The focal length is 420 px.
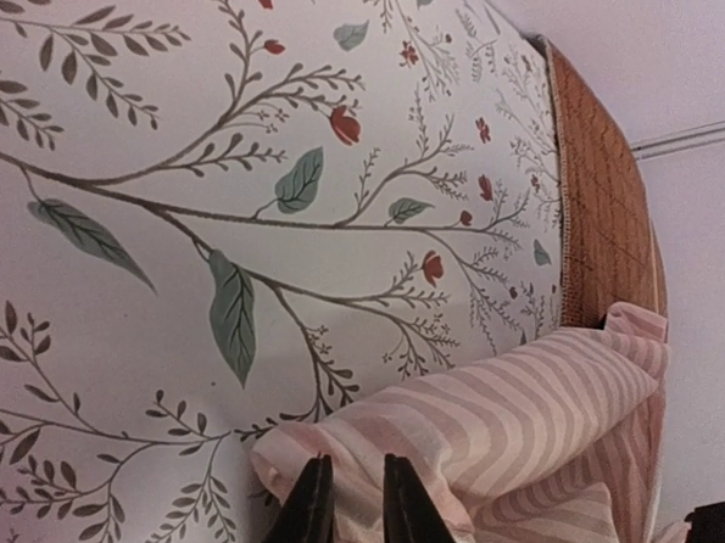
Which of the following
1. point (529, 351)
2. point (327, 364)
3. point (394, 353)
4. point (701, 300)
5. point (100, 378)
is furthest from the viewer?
point (701, 300)

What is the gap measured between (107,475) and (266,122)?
121 millimetres

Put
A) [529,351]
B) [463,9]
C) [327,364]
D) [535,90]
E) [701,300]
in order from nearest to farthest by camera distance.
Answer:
[327,364] → [529,351] → [463,9] → [535,90] → [701,300]

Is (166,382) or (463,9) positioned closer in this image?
(166,382)

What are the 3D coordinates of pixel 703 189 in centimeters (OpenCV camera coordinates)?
(63.9, -15.0, 58.6)

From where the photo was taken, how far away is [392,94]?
18.2 centimetres

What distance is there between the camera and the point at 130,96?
0.10m

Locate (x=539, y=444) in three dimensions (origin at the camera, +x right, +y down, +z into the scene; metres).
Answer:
(0.075, 0.074, 0.156)

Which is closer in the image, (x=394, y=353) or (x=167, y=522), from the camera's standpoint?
(x=167, y=522)

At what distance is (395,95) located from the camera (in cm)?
18.3

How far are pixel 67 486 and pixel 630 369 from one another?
0.951ft

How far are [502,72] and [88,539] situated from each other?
34.5 cm

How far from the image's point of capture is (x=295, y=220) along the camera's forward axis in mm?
139

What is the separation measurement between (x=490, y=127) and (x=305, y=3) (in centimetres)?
14.4

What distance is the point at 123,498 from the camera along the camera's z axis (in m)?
0.09

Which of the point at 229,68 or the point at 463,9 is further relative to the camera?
the point at 463,9

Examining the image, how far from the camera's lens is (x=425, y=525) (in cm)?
6.3

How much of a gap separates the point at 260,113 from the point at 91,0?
7.1 cm

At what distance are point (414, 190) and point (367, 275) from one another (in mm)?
51

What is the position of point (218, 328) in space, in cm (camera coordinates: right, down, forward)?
(-4.2, 1.7, 11.6)

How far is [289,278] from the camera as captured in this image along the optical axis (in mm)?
134

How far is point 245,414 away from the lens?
118mm

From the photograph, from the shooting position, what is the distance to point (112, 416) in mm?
91
